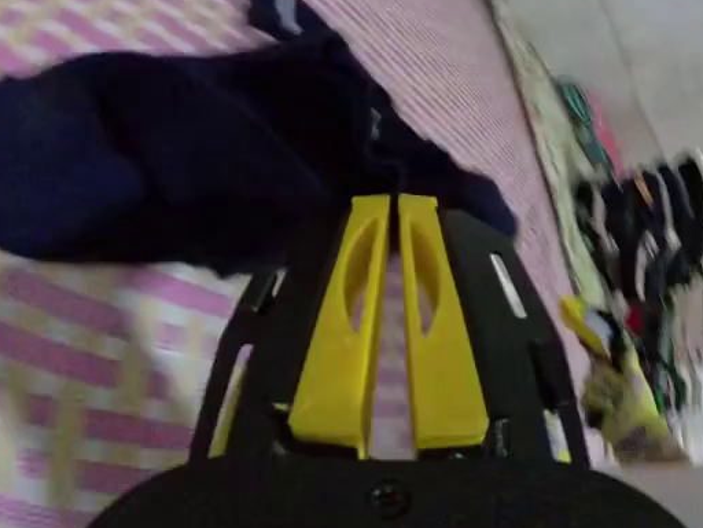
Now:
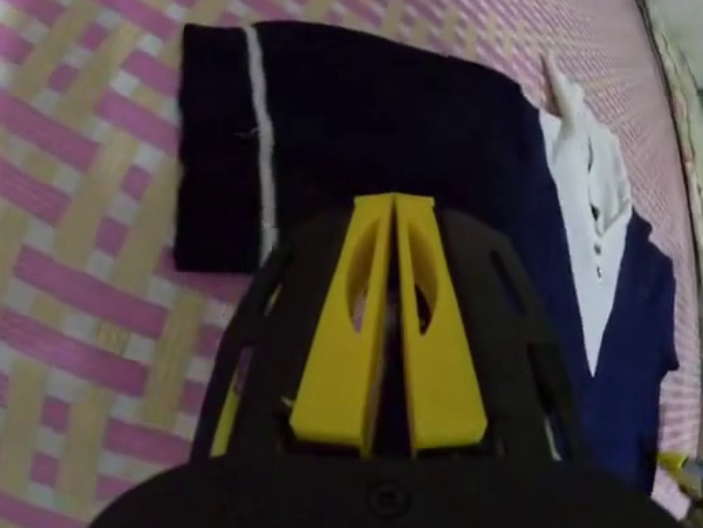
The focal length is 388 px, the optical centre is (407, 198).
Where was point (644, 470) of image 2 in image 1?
hidden
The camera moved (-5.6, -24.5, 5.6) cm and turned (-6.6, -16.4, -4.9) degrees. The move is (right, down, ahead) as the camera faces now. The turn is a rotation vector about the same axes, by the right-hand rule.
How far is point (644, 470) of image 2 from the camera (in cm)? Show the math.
Match in image 1: hidden, so can't triangulate
Estimated depth ≈ 41.9 cm
